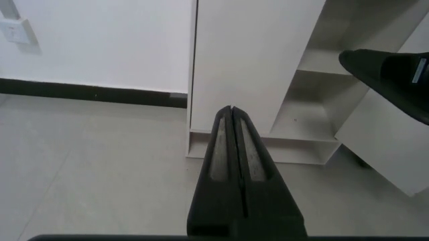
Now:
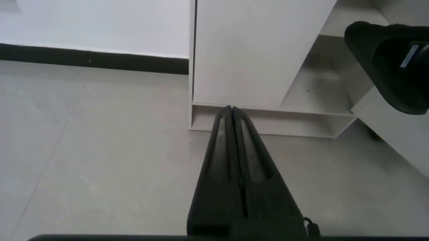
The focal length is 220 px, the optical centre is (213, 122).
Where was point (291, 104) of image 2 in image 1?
[280, 132]
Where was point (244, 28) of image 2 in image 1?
[235, 63]
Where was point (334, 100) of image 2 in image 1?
[319, 128]
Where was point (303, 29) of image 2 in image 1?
[284, 65]
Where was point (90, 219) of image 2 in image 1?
out of view
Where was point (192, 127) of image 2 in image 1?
[189, 154]
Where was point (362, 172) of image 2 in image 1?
[353, 197]
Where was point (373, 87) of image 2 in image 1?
[351, 114]
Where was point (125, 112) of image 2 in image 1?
[125, 141]
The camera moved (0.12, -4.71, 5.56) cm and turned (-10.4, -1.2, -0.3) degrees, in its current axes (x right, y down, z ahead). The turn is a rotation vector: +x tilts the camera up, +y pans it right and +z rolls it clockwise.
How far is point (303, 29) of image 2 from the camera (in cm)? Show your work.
Match in image 1: (284, 65)
Lens distortion: small
With the camera's turn undone = (284, 65) rotated by (10.4, 1.2, 0.3) degrees = (295, 20)
Disparity in y = 20 − 29 = -9 px, too small to triangulate
Estimated depth ≈ 47.7 cm
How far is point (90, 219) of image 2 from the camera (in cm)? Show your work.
Match in image 1: out of view, so can't triangulate
Estimated depth ≈ 59.4 cm
